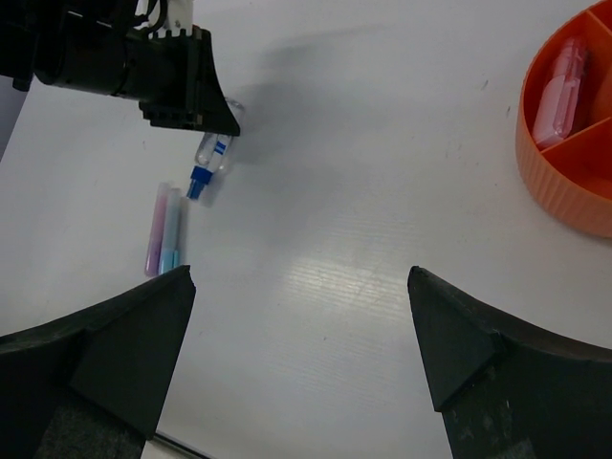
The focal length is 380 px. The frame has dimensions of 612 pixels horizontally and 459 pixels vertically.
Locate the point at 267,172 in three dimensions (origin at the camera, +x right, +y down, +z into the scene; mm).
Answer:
(-53, -61, 423)

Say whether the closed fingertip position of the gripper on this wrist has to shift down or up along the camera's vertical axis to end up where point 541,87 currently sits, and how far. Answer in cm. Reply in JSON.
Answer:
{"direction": "up", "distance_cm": 11.4}

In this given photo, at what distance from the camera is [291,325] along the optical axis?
36.4 centimetres

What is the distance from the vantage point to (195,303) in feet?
1.371

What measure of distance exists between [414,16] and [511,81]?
0.132 meters

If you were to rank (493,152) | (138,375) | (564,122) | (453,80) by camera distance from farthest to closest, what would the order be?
(453,80) → (493,152) → (564,122) → (138,375)

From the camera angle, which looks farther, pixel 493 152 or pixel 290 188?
pixel 290 188

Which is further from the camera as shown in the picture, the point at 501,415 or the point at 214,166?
the point at 214,166

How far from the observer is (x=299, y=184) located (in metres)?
0.401

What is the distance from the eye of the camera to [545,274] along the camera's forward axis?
0.946ft

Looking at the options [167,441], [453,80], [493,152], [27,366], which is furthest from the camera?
[167,441]

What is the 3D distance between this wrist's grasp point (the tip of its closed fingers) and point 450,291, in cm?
5.9

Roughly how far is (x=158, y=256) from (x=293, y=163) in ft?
0.637

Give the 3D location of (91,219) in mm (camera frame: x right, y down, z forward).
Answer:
(-318, -10, 530)

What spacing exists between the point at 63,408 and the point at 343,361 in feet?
0.934

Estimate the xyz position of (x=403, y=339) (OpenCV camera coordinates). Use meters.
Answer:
(0.075, 0.096, 0.319)

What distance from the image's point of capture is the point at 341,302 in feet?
1.145

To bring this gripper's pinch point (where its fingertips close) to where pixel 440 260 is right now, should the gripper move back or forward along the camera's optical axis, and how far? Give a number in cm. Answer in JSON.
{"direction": "forward", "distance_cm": 17.4}

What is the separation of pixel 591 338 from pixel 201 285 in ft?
1.184

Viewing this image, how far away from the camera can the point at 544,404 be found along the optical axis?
6.1 centimetres

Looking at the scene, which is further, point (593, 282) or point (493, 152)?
point (493, 152)

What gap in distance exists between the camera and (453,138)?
346 mm

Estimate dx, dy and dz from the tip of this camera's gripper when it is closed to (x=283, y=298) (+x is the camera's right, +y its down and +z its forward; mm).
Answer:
(-25, 53, 226)

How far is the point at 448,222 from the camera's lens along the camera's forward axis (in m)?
0.328

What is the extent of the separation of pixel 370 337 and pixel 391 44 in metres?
0.303

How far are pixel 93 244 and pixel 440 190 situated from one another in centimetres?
45.9

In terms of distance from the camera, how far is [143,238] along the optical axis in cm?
47.6
